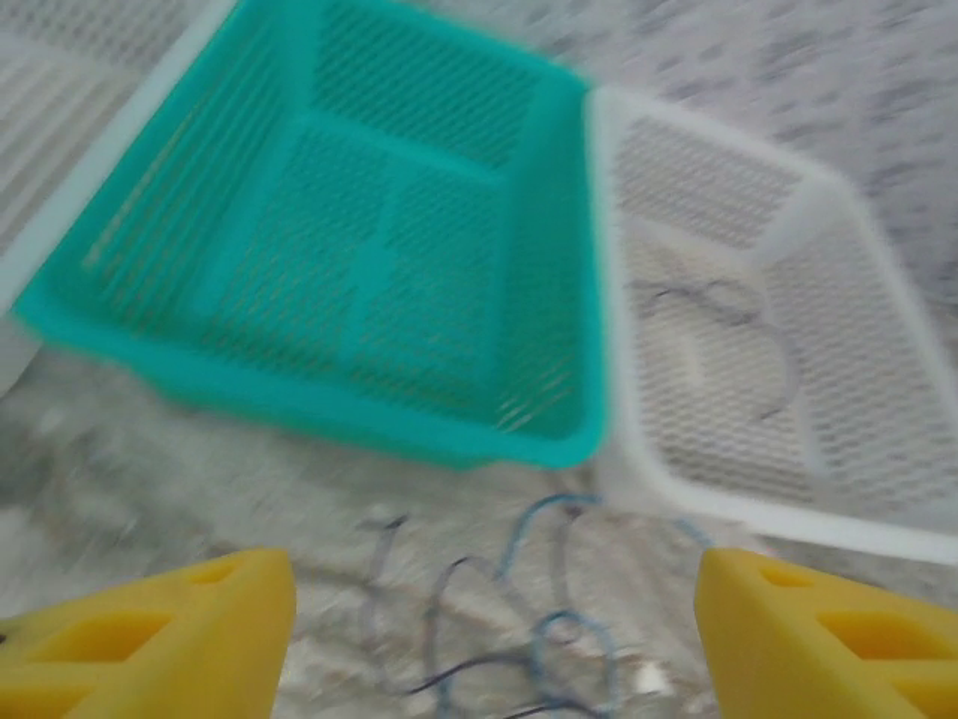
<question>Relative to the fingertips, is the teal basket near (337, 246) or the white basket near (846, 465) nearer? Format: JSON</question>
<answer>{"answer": "teal basket"}</answer>
